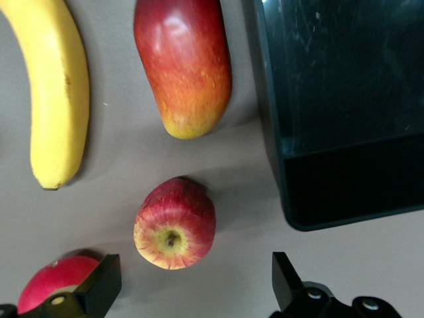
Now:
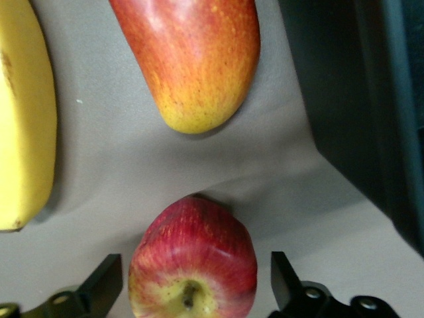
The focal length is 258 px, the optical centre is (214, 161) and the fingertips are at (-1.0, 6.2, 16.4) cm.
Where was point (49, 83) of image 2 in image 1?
[87, 91]
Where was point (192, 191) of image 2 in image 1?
[179, 174]
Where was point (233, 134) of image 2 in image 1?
[211, 140]
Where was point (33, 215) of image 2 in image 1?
[68, 180]
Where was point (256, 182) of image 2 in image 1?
[224, 173]
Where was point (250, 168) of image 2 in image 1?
[220, 163]
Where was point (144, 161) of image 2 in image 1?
[147, 151]
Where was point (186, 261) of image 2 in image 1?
[172, 217]
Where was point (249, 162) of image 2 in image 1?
[220, 159]
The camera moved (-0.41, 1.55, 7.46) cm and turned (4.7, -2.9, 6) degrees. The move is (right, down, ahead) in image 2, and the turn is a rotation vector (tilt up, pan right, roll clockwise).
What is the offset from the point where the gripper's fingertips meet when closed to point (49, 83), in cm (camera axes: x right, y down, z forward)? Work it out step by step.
Same point in image 1: (87, 91)
Lens distortion: small
Without the rotation = (87, 91) rotated by (-4.7, 2.9, -6) degrees = (100, 127)
Disparity in x = 100 - 49 = 51 px
Pixels from centre = 100 - 214 = -114 px
Depth = (focal length × move right - pixels from centre × move ahead) / disparity = (258 × (-0.41) - (-114) × 7.46) / 51 = (-105.78 - (-850.44)) / 51 = 744.66 / 51 = 14.6 cm
Right of the camera ≈ -9.5 cm
Down from the camera ≈ -4.5 cm
From the fingertips = (right, down, depth) - fingertips = (-9.5, -4.5, 14.6) - (-1.0, 6.2, 16.4) = (-8.5, -10.7, -1.8) cm
Is that point where the fingertips would close? no
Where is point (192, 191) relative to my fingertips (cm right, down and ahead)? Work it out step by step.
Same point in image 1: (179, 174)
Lens distortion: small
Without the rotation = (179, 174) rotated by (-4.7, 2.9, -6) degrees = (195, 198)
Disparity in y = 198 - 191 = 7 px, too small to triangulate
Depth ≈ 17.1 cm
Right of the camera = (x - centre x) × depth / focal length = (192 - 214) × 17.1 / 258 = -1.5 cm
Down from the camera = (y - centre y) × depth / focal length = (191 - 161) × 17.1 / 258 = 2.0 cm
From the fingertips = (right, down, depth) - fingertips = (-1.5, 2.0, 17.1) - (-1.0, 6.2, 16.4) = (-0.5, -4.2, 0.7) cm
Is that point where the fingertips would close? no
